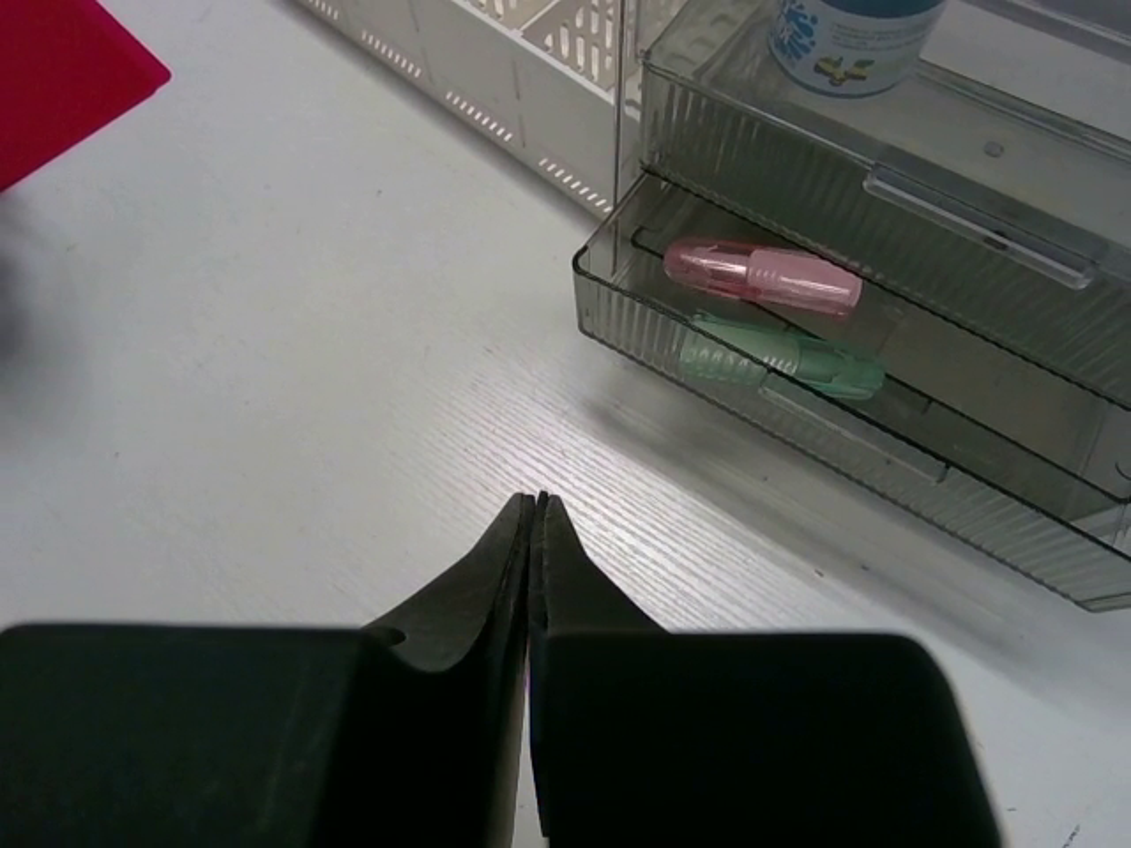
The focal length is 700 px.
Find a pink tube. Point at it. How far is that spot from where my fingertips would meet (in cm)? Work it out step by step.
Where the fingertips would meet: at (536, 511), depth ≈ 14.9 cm
Pink tube: at (759, 276), depth ≈ 30.5 cm
Forward = object depth − fingertip depth = 30.5 − 14.9 = 15.6 cm
Right of the fingertips ≈ 9.1 cm
Down from the fingertips ≈ -8.6 cm
Total distance = √(forward² + right² + down²) = √(15.6² + 9.1² + (-8.6)²) = 20.0 cm
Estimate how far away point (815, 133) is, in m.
0.224
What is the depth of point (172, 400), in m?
0.374
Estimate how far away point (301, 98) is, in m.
0.447
